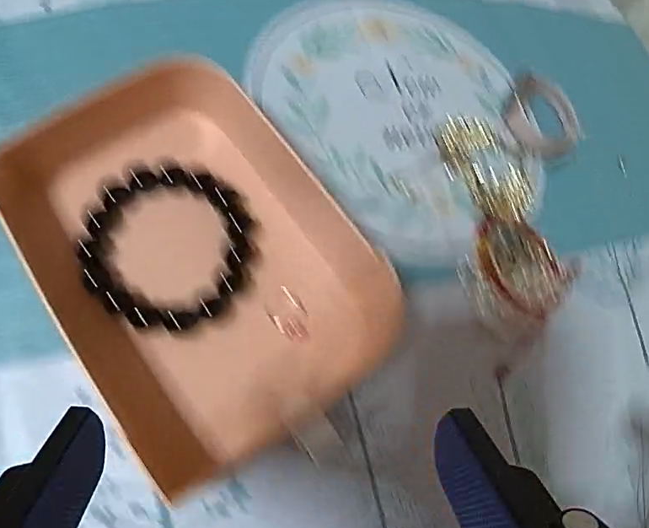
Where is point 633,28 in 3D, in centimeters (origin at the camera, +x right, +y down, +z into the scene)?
(34.5, -25.6, 45.3)

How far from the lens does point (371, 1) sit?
35.0 cm

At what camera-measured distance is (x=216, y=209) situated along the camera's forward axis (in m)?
0.257

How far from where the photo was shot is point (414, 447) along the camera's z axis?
0.816ft

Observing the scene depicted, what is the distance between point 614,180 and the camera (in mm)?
352

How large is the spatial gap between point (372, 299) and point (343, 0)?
9.03 inches

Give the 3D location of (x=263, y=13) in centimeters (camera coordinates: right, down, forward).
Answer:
(-3.8, -17.0, 32.1)

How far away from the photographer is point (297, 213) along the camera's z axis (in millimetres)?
262

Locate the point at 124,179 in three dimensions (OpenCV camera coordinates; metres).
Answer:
(-0.102, -0.044, 0.251)

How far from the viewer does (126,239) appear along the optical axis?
246mm

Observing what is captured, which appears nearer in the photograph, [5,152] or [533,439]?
[5,152]

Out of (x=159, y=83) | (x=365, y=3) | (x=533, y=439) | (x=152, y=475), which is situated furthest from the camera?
(x=365, y=3)

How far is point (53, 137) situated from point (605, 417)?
0.352 metres

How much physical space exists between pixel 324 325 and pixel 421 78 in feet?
0.608

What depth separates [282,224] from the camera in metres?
0.268

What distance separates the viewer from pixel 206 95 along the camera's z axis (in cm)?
25.9

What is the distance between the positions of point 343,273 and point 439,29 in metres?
0.221

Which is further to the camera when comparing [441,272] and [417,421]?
[441,272]

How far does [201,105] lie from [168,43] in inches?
2.61

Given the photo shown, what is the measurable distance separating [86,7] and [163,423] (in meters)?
0.271

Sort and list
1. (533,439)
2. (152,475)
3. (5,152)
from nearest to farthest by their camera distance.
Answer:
1. (152,475)
2. (5,152)
3. (533,439)

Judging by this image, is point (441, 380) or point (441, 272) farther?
point (441, 272)

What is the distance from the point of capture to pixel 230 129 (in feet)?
0.884
